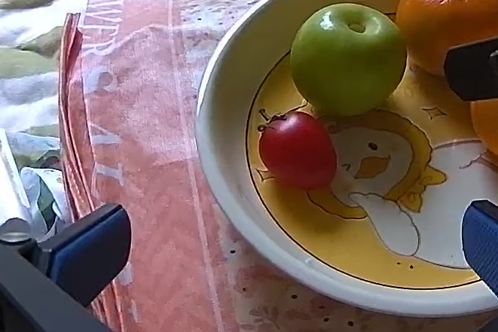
[request] If I add a logo on one half, which half keeps it off the part of the cream plate near (x=373, y=242), right or left?
[reply] left
[request] Suppose the right side of the image were blacked out. Would the green apple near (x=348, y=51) be hidden?
[reply] yes
[request] If this photo were printed on thin paper and viewed from the back against a light, which side would the green apple be on, right or left?
[reply] left
